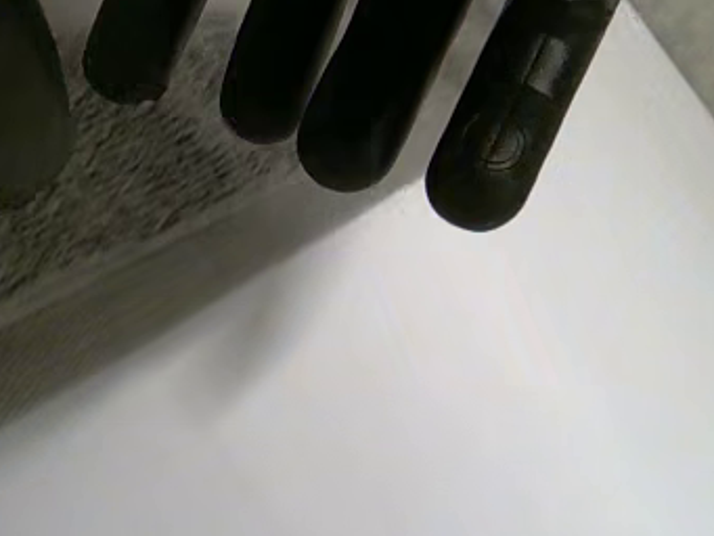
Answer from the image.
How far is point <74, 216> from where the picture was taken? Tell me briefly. The range from the camera to point <74, 216> is 6.5 inches.
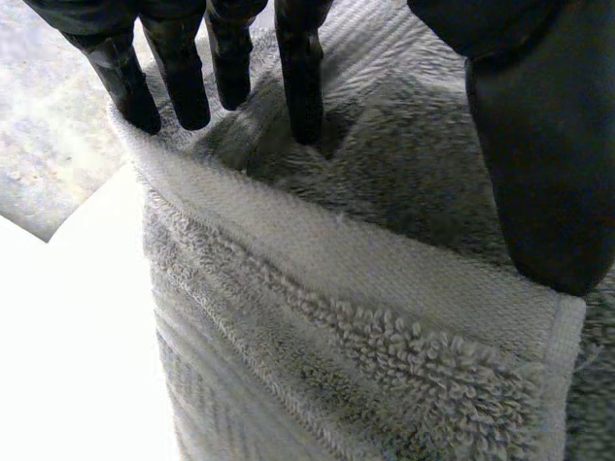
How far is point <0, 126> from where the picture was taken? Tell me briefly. The range from the camera to point <0, 126> is 19.0 inches.
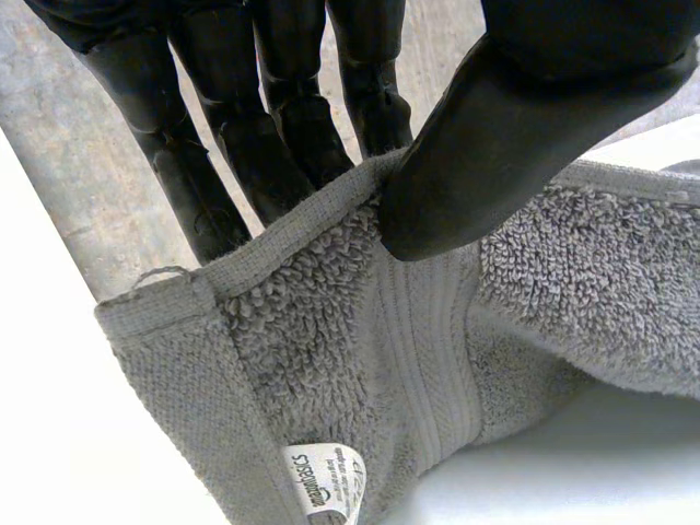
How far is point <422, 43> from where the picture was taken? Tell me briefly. The range from the camera to point <422, 43> is 24.5 inches.
